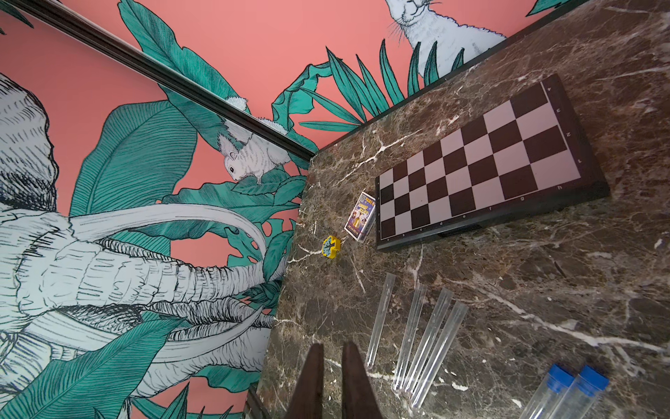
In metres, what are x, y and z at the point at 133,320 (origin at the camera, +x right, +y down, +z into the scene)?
(-0.477, 0.236, 0.562)

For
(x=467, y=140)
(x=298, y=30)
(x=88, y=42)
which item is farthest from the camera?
(x=88, y=42)

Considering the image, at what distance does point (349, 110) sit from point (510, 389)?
594mm

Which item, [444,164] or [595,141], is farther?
[444,164]

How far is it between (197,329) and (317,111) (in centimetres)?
64.9

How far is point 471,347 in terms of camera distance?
286 mm

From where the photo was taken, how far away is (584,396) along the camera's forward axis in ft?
0.679

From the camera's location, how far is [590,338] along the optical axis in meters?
0.215

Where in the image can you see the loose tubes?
[409, 337]

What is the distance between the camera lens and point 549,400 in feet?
0.731

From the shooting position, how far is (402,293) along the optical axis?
384mm

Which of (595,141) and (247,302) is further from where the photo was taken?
(247,302)

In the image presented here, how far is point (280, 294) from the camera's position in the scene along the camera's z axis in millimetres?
729

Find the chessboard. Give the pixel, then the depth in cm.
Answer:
(471,163), 32.2 cm

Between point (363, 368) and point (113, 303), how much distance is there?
28.14 inches

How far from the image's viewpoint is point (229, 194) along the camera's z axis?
2.355 ft

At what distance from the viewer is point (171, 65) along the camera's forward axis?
0.620m

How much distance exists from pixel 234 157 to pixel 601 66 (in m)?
0.770

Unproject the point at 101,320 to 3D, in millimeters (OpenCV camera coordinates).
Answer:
(-524, 222, 531)
